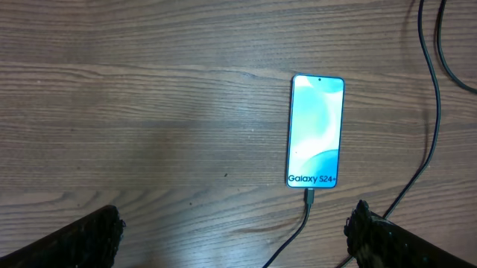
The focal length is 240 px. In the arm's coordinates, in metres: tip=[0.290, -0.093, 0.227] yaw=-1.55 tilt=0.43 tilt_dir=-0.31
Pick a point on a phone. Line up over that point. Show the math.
Phone: at (315, 132)
Where the gripper would land: (212, 150)
Gap right in the picture: about 0.143 m
Gap up in the picture: about 0.026 m
Picture right, in the arm's axes = (cos(yaw), sin(yaw)) = (cos(-1.55), sin(-1.55)) = (0.021, -1.000)
Picture up, in the arm's axes = (-sin(yaw), cos(yaw)) = (1.000, 0.021)
Move = gap right * picture right + gap up * picture up = 0.143 * (0.021, -1.000) + 0.026 * (1.000, 0.021) = (0.029, -0.142) m
Target = tip + move = (0.290, -0.093) + (0.029, -0.142) = (0.319, -0.235) m
Length of the move = sqrt(0.029^2 + (-0.142)^2) = 0.145 m
Already lined up (within 0.02 m)? 0.145 >= 0.02, so no
